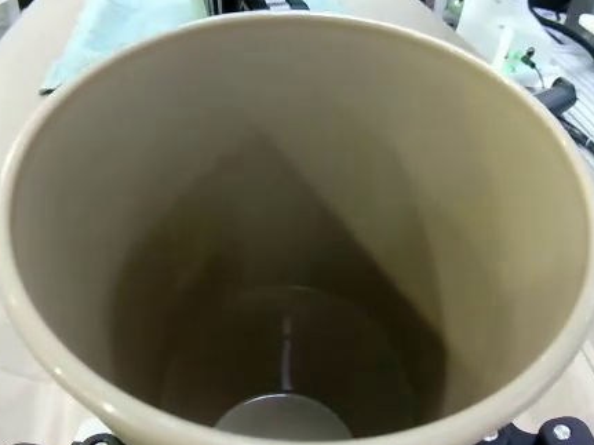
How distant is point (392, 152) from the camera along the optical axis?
0.12 meters

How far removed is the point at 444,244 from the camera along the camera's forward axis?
122 mm

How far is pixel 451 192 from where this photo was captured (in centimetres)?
11.5

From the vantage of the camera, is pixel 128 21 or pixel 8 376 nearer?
pixel 8 376

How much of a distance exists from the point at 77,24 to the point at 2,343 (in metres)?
0.50

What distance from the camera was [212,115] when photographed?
0.12m

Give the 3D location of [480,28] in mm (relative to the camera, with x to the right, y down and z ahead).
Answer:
(323, -333, 786)

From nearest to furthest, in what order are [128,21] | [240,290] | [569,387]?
[240,290], [569,387], [128,21]

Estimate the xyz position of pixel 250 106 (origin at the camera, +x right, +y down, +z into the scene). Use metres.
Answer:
(-0.011, -0.028, 0.120)

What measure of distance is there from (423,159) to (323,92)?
1.15 inches

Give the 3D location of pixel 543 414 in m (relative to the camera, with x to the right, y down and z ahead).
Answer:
(0.126, 0.097, 0.220)

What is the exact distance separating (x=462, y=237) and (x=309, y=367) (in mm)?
82

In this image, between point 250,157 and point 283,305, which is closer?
point 250,157

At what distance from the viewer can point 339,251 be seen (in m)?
0.15

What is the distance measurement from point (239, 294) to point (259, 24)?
8.4 centimetres

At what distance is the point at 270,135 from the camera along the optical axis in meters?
0.13

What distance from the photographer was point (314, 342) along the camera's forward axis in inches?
6.60

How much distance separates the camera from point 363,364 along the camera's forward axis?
0.528 feet

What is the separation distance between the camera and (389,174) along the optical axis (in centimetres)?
12.6

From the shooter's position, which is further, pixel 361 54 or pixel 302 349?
pixel 302 349

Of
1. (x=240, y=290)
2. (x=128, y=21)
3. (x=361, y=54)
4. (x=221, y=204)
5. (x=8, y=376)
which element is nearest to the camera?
(x=361, y=54)

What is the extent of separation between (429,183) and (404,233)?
0.057 feet

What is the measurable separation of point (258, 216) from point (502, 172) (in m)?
0.07
